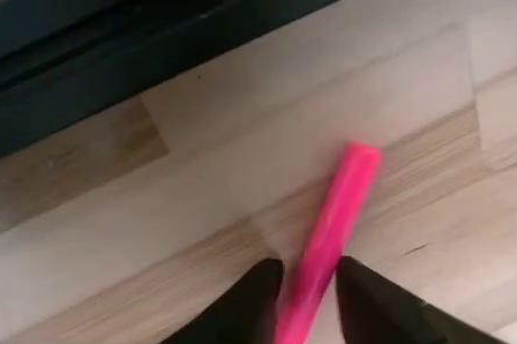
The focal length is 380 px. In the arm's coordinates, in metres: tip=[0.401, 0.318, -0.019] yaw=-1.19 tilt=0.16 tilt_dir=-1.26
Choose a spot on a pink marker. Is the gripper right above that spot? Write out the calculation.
Pink marker: pixel (319, 260)
Going straight down, the gripper lands at: (307, 276)
Offset right in the picture ~ -0.002 m
Offset up in the picture ~ 0.014 m
Picture right, in the arm's axes = (cos(yaw), sin(yaw)) = (cos(-1.19), sin(-1.19)) = (0.372, -0.928)
Picture up, in the arm's axes = (-sin(yaw), cos(yaw)) = (0.928, 0.372)
Move = offset right * picture right + offset up * picture up = -0.002 * (0.372, -0.928) + 0.014 * (0.928, 0.372) = (0.012, 0.007) m
New position = tip + move = (0.401, 0.318) + (0.012, 0.007) = (0.413, 0.325) m
Length of the move = sqrt(0.012**2 + 0.007**2) = 0.014 m
Lined up (within 0.02 m)? 0.014 < 0.02, so yes
